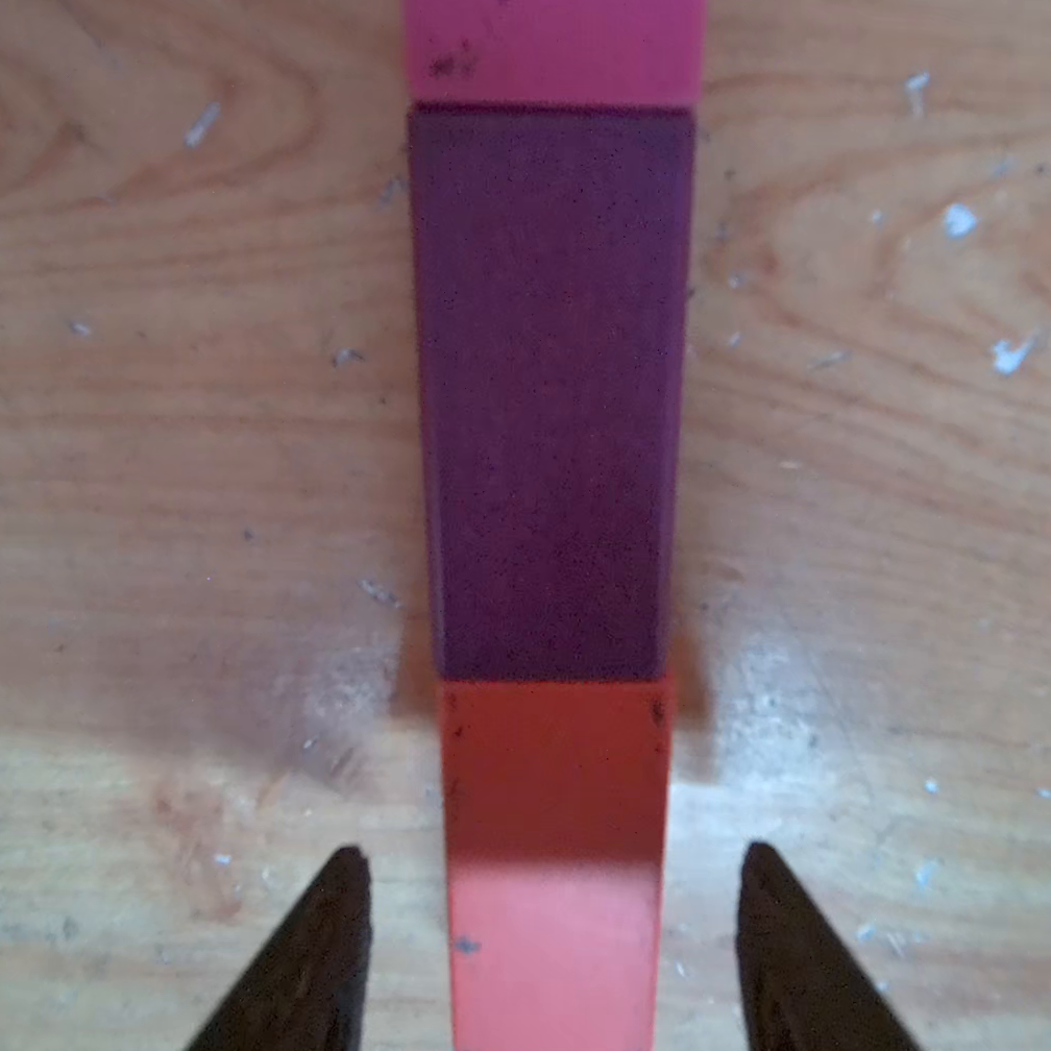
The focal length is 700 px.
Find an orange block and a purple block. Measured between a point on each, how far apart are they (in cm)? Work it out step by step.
Orange block: at (557, 755), depth ~ 8.6 cm
Purple block: at (509, 450), depth ~ 7.6 cm
Gap across the image ~ 3.5 cm
Depth gap = 8.6 - 7.6 = 1.0 cm
Distance = sqrt(gap across the image**2 + depth gap**2) = sqrt(3.5**2 + 1.0**2) = 3.6 cm
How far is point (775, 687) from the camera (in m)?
0.103
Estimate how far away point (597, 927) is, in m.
0.094
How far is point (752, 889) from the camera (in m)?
0.090
